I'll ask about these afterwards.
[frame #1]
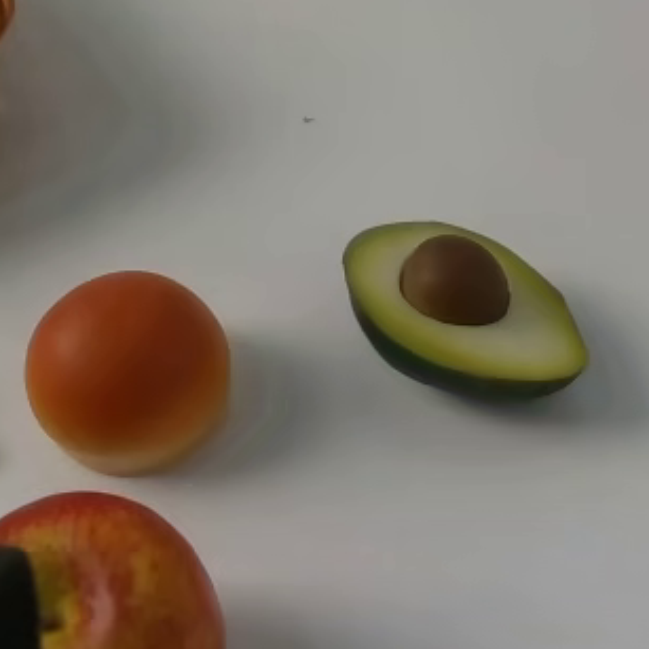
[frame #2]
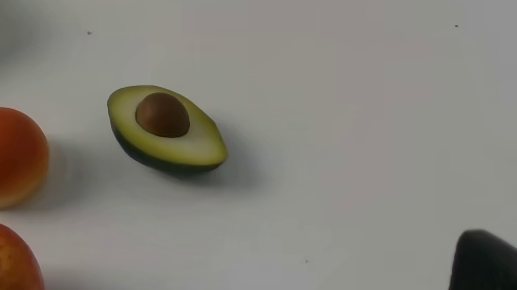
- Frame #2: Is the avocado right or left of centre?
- Left
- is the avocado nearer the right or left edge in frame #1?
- Right
